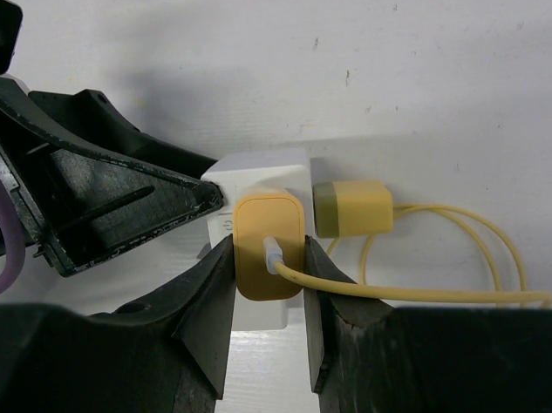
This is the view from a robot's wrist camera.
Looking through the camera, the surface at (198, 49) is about 279 mm away.
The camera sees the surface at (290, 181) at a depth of 174 mm.
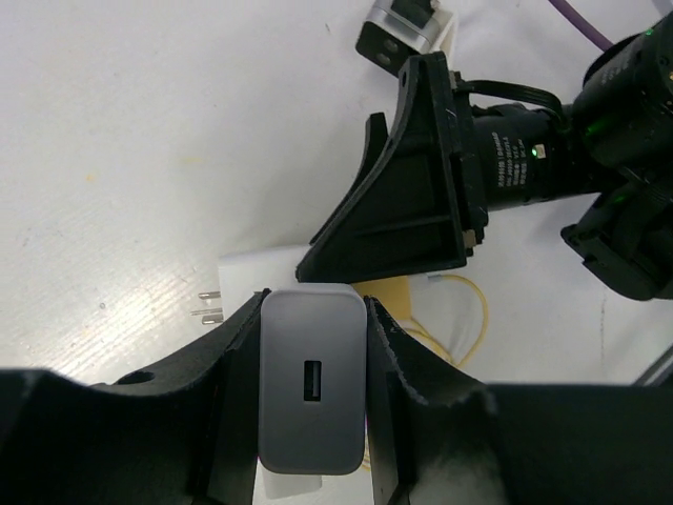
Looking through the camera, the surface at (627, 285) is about 239 mm away.
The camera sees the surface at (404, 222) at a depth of 202 mm.
